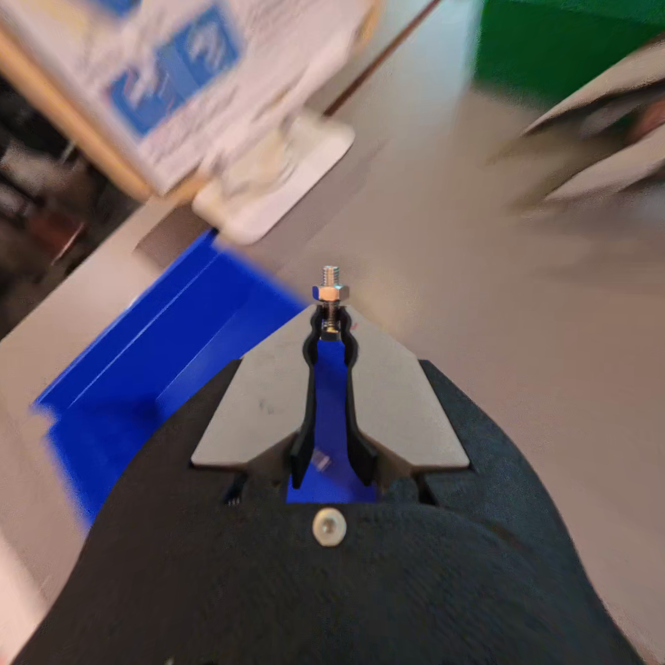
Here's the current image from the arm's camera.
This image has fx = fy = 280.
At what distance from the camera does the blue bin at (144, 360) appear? I'd say 29.7 centimeters.
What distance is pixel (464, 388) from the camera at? I'd estimate 27.2 centimeters.
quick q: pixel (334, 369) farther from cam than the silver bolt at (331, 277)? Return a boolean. true
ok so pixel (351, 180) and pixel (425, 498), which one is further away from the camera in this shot Looks like pixel (351, 180).
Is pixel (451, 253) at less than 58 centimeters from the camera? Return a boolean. true
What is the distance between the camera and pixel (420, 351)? Estimated at 29.4 centimeters.
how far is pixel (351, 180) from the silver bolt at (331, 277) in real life ~32.5 centimeters
